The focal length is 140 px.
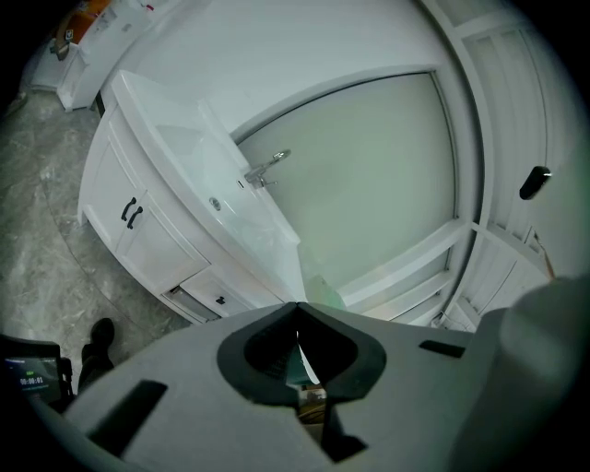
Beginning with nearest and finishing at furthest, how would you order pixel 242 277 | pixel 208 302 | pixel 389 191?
pixel 242 277, pixel 208 302, pixel 389 191

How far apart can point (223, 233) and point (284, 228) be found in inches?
21.60

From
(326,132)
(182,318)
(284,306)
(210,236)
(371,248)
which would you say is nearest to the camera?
(284,306)

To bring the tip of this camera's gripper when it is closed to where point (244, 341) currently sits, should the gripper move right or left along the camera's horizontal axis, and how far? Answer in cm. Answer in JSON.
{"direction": "left", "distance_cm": 3.2}

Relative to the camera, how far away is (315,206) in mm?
971

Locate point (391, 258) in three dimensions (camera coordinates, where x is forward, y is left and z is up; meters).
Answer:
(1.301, -1.015, -0.242)

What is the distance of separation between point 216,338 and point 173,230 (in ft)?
1.341

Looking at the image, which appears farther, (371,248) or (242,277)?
(371,248)

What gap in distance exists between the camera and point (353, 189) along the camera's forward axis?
36.35 inches

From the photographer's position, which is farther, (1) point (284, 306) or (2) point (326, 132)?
(2) point (326, 132)

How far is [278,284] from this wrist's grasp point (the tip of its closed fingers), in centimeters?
34.9

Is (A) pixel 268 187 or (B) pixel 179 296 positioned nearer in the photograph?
(B) pixel 179 296

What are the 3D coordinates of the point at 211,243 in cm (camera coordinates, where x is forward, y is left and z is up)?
(34.4, 22.9, -2.2)

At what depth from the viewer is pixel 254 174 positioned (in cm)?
64.9

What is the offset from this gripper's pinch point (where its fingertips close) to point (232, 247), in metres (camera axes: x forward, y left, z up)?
(0.237, 0.174, 0.023)

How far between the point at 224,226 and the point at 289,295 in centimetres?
31.9

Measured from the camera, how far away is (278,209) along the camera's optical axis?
0.812 metres

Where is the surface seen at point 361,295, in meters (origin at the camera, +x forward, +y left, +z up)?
(1.315, -0.693, -0.628)

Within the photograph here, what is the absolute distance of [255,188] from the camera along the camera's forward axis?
701 millimetres

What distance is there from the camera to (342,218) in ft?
3.374

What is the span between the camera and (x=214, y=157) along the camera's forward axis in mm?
539

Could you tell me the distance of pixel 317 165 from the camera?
830mm

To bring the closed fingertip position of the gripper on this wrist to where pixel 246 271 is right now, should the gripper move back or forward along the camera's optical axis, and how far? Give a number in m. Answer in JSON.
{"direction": "forward", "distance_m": 0.289}

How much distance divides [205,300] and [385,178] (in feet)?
4.317

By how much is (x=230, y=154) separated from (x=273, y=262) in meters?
0.577

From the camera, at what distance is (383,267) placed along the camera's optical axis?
1306mm

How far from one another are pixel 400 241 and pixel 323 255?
82.4 cm
